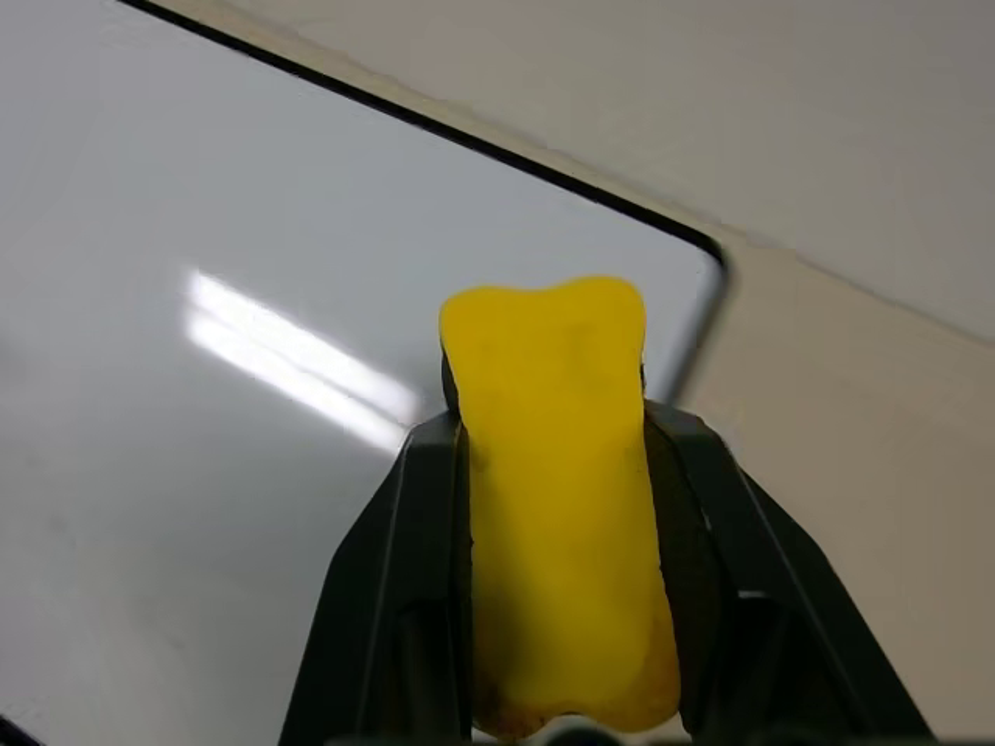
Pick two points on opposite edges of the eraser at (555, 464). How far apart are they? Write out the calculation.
Actual size ≈ 6.3 cm
Edge pixels: (539, 289), (579, 711)
Size in the image = √((579 − 539)² + (711 − 289)²) = 424 px
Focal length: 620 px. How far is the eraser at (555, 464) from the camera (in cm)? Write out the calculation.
Distance from the camera = focal length × actual size / size in the image = 620 × 6.3 / 424 = 9.2 cm
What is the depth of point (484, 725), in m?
0.08
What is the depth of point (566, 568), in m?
0.08
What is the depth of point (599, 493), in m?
0.09
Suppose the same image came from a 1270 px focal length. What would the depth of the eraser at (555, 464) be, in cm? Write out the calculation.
Distance from the camera = focal length × actual size / size in the image = 1270 × 6.3 / 424 = 18.9 cm
